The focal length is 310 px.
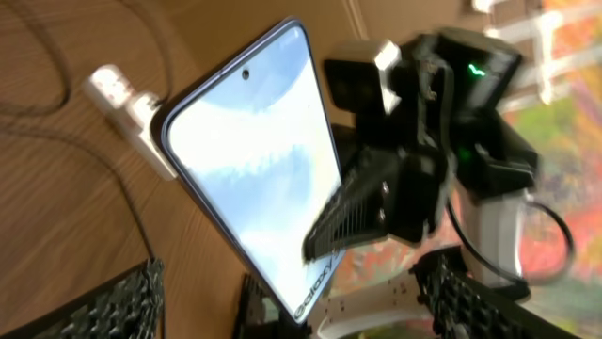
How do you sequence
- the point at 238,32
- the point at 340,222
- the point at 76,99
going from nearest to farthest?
the point at 340,222
the point at 76,99
the point at 238,32

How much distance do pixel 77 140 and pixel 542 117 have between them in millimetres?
1169

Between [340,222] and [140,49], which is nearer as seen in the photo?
[340,222]

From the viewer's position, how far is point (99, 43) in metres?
0.515

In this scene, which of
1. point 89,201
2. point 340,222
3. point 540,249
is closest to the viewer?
point 340,222

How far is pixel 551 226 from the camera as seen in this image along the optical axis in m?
1.189

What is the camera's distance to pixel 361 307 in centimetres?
47.9

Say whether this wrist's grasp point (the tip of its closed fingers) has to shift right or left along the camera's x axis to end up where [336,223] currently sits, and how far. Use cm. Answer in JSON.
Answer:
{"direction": "right", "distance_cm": 2.1}

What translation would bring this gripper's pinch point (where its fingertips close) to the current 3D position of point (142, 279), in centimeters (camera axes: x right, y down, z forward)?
(-4.2, -0.4, -1.3)

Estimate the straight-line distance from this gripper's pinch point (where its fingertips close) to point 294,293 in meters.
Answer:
0.085

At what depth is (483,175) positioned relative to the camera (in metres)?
0.266

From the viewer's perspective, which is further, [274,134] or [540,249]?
[540,249]

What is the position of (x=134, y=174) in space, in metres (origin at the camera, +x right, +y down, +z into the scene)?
(-0.270, 0.008, 0.490)

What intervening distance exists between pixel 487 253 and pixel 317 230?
303 mm

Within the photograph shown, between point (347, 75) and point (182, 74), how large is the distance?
2.177ft

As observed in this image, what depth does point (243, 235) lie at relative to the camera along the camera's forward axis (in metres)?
0.133

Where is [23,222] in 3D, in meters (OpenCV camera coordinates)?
(-0.297, 0.056, 0.324)

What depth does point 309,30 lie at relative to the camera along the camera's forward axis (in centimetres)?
78.9

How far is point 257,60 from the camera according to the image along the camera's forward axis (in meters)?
0.118

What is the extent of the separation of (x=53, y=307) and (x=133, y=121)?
0.264 m

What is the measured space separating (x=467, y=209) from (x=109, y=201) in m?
0.468

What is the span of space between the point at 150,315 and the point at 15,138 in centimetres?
38.8

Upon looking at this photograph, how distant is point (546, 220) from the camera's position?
3.849 feet

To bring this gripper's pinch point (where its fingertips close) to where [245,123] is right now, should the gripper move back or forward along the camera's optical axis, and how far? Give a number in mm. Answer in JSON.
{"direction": "forward", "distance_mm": 26}

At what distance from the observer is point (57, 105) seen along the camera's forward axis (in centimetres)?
40.5

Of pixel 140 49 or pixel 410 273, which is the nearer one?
pixel 410 273

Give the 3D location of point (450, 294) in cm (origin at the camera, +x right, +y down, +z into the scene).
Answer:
(4.3, 3.6, 8.8)
